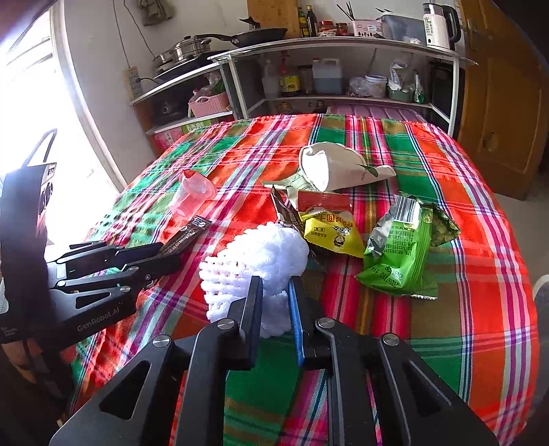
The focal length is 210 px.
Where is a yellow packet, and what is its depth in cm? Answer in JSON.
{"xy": [334, 231], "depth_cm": 14.2}
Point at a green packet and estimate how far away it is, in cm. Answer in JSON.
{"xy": [412, 226], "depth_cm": 10.6}
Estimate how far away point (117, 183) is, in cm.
103.1
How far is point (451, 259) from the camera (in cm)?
12.2
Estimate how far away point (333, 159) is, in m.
0.172
